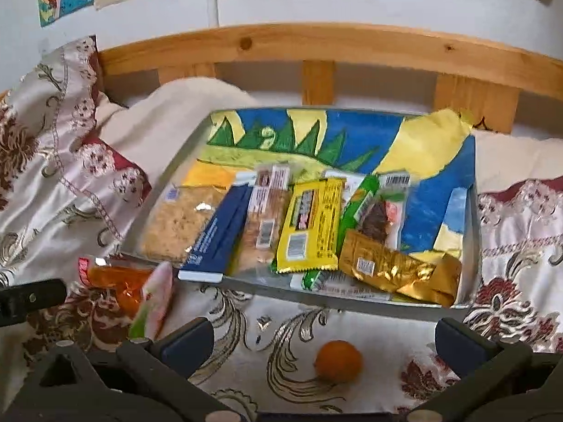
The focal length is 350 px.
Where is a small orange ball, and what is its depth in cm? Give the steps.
Location: (339, 363)
Endpoints: (317, 355), (361, 369)
Size in pixels = sqrt((361 - 317)**2 + (369 - 355)**2) = 46 px
True size ~ 3.5 cm
Depth = focal length * true size / size in pixels = 350 * 3.5 / 46 = 26.6 cm
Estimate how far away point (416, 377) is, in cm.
23.4
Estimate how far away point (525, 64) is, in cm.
34.5
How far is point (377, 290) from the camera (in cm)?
26.2
